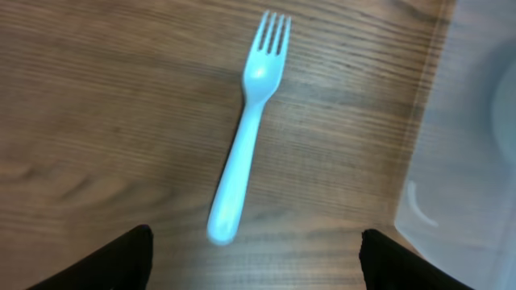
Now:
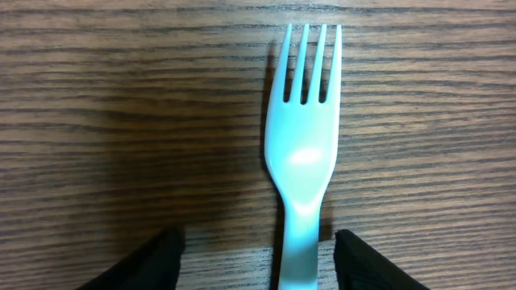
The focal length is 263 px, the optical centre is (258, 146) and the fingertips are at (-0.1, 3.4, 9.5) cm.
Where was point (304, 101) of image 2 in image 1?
[268, 53]
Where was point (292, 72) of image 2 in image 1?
[264, 37]
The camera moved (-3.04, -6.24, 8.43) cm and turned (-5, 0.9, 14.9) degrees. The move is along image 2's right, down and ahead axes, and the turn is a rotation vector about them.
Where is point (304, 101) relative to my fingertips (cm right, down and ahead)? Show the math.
Same point in image 1: (268, 53)
Lens distortion: small
Without the rotation = (268, 53) rotated by (5, -0.9, -14.9) degrees = (236, 28)
Disparity in y = 28 - 101 = -73 px
Pixels from centre = 28 - 146 = -118 px
Depth = (focal length × move down - pixels from centre × move ahead) / disparity = (263 × (-6.24) - (-118) × 8.43) / (-73) = (-1641.12 - (-994.74)) / (-73) = -646.38 / (-73) = 8.9 cm
Right of the camera = (x - centre x) × depth / focal length = (304 - 258) × 8.9 / 263 = 1.6 cm
Down from the camera = (y - centre y) × depth / focal length = (101 - 146) × 8.9 / 263 = -1.5 cm
Offset = (right, down, depth) - fingertips = (1.6, -1.5, 8.9) - (-0.1, 3.4, 9.5) = (1.7, -4.9, -0.6) cm
Would the fingertips close on that exact spot? no
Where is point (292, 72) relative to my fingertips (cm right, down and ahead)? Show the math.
Same point in image 1: (264, 37)
Lens distortion: small
Without the rotation = (264, 37) rotated by (5, -0.9, -14.9) degrees = (228, 12)
Disparity in x = 228 - 292 = -64 px
Pixels from centre = 228 - 258 = -30 px
Depth = (focal length × move right - pixels from centre × move ahead) / disparity = (263 × (-3.04) - (-30) × 8.43) / (-64) = (-799.52 - (-252.9)) / (-64) = -546.62 / (-64) = 8.5 cm
Right of the camera = (x - centre x) × depth / focal length = (292 - 258) × 8.5 / 263 = 1.1 cm
Down from the camera = (y - centre y) × depth / focal length = (72 - 146) × 8.5 / 263 = -2.4 cm
Offset = (right, down, depth) - fingertips = (1.1, -2.4, 8.5) - (-0.1, 3.4, 9.5) = (1.2, -5.8, -1.0) cm
Would the fingertips close on that exact spot? no
